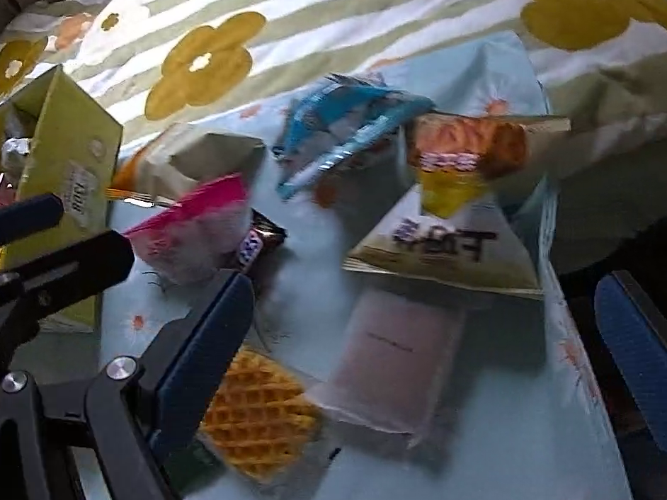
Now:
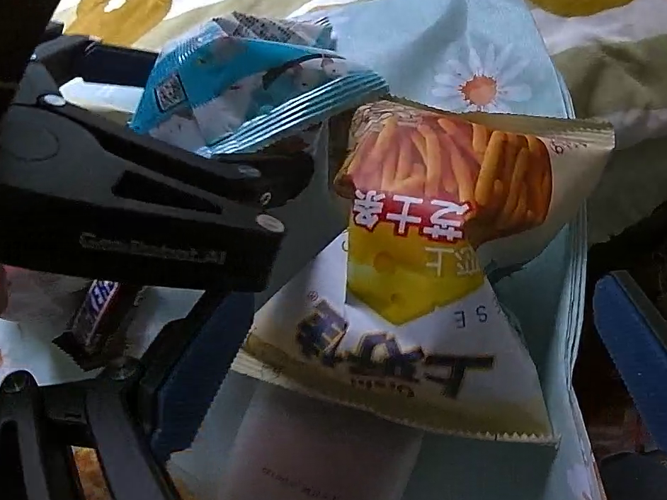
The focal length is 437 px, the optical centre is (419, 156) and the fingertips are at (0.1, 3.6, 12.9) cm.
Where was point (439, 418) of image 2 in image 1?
[473, 279]
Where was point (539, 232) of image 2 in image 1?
[521, 174]
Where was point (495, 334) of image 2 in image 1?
[495, 220]
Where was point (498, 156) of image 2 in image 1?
[494, 132]
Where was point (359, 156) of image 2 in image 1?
[422, 139]
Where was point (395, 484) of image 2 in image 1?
[450, 344]
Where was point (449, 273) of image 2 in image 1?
[470, 186]
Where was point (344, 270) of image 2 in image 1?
[418, 197]
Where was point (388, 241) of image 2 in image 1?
[439, 176]
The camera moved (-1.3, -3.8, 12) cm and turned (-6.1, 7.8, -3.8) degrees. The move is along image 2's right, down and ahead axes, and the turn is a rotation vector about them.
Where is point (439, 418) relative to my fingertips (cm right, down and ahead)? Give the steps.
In image 1: (473, 279)
Lens distortion: too large to triangulate
Depth ≈ 11.5 cm
Right of the camera ≈ 0.6 cm
Down from the camera ≈ 8.0 cm
From the fingertips = (right, down, depth) − fingertips = (0.6, 8.0, 11.5) − (0.1, 3.6, 12.9) = (0.5, 4.4, -1.4) cm
Would the fingertips close on that exact spot? no
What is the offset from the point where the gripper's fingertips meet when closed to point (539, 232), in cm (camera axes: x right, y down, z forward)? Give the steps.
In image 1: (521, 174)
Lens distortion: small
Corrected for the turn = (521, 174) rotated by (6.1, -7.8, 3.8) degrees = (460, 132)
Shift in y = 132 − 232 = -100 px
Pixels from centre = 132 − 156 = -24 px
Depth = (focal length × move down − pixels from centre × move ahead) ÷ shift = (437 × (-3.8) − (-24) × 12) ÷ (-100) = (-1660.6 − (-288)) ÷ (-100) = -1372.6 ÷ (-100) = 13.7 cm
Right of the camera ≈ 3.9 cm
Down from the camera ≈ 2.5 cm
From the fingertips = (right, down, depth) − fingertips = (3.9, 2.5, 13.7) − (0.1, 3.6, 12.9) = (3.8, -1.1, 0.8) cm
Would the fingertips close on that exact spot? maybe
